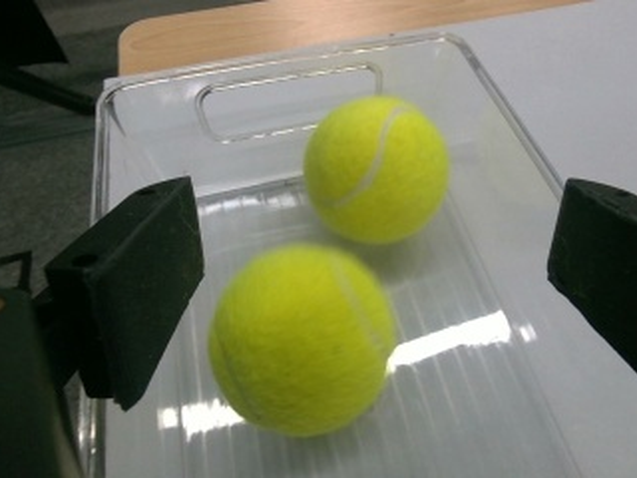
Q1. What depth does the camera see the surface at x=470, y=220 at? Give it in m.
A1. 0.224

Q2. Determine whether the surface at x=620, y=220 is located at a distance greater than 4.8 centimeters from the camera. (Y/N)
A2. Y

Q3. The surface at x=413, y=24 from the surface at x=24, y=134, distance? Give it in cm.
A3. 123.8

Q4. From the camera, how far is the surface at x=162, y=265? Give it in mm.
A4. 85

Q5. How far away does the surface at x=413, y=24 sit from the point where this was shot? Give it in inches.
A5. 14.0

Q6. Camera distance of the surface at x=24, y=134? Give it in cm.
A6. 122.5

